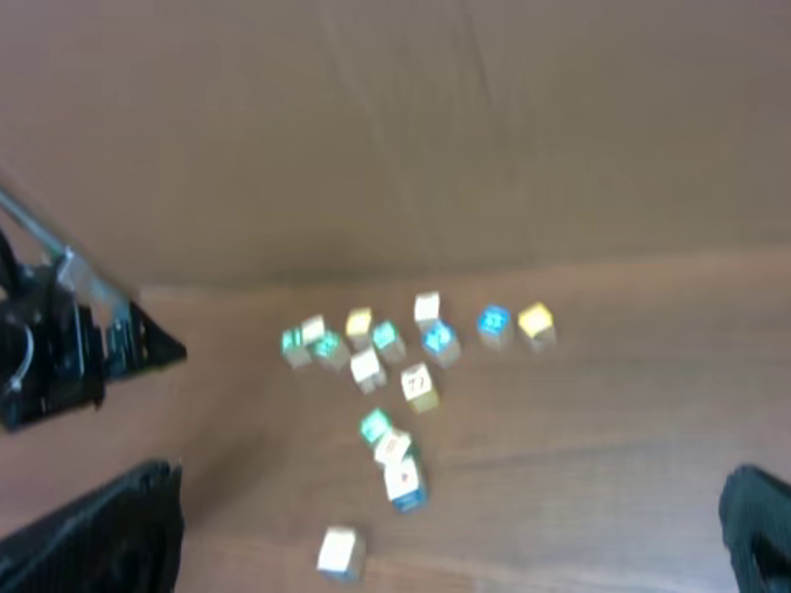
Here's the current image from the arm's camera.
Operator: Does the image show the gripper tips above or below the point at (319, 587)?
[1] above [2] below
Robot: 1
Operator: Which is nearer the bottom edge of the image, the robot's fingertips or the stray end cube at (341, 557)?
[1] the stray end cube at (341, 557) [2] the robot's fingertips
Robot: 1
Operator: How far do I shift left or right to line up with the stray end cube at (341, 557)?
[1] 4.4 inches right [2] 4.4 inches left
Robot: 2
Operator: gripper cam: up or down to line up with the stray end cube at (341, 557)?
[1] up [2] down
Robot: 2
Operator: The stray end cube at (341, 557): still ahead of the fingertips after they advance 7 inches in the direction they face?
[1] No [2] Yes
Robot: 2
